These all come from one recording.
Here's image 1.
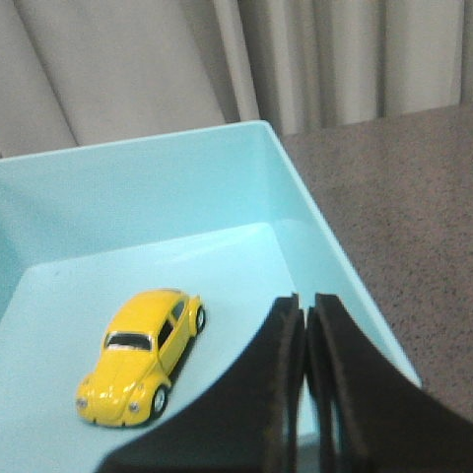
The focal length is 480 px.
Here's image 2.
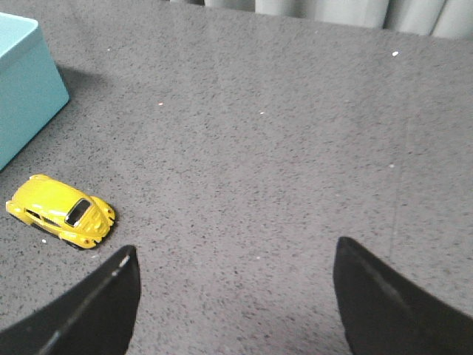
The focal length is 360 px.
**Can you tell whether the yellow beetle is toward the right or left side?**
Left.

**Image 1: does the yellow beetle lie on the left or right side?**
Left.

